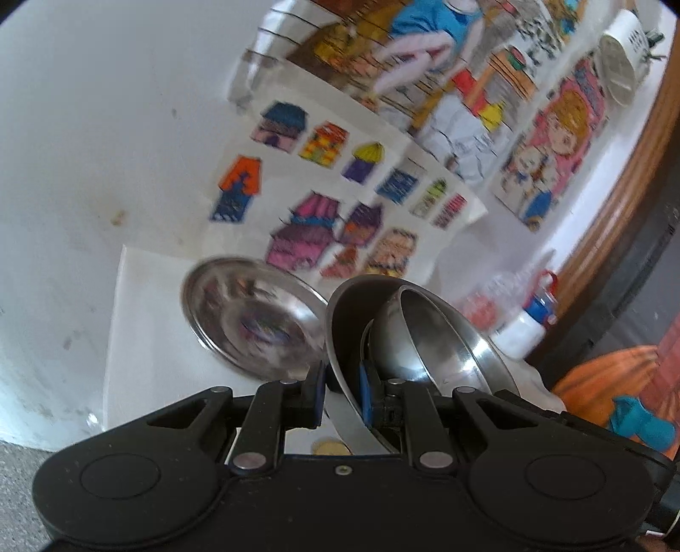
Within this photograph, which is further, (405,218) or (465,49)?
(405,218)

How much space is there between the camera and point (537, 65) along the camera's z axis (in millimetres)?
314

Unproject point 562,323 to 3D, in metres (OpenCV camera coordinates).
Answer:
(0.571, 0.079, 0.686)

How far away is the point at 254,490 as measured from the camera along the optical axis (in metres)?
0.05

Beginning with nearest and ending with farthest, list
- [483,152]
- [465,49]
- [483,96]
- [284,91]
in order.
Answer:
[284,91] < [465,49] < [483,96] < [483,152]

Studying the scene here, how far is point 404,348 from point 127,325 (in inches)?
8.64

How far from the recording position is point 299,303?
34.3 cm

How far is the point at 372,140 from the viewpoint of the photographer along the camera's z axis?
32.6 centimetres

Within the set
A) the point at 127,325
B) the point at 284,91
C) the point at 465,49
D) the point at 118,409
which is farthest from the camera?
the point at 465,49

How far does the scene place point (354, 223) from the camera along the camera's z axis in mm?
395

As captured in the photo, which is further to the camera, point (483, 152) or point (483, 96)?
point (483, 152)

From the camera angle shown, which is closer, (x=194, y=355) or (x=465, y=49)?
(x=194, y=355)

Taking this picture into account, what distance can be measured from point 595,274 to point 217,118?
80.2cm

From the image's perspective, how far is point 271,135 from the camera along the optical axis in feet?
0.92

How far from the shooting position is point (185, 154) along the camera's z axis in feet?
0.84

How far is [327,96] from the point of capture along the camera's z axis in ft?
0.90

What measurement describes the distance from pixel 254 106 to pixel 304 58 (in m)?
0.07

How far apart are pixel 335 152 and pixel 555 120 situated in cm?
41.9

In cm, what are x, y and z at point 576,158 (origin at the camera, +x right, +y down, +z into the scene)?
(48.9, -28.4, 48.9)

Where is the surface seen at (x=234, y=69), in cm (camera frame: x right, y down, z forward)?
(-9.9, -20.2, 22.1)

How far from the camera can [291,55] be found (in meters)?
0.23

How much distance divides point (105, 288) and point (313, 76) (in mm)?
332

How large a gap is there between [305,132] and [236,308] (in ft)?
0.62
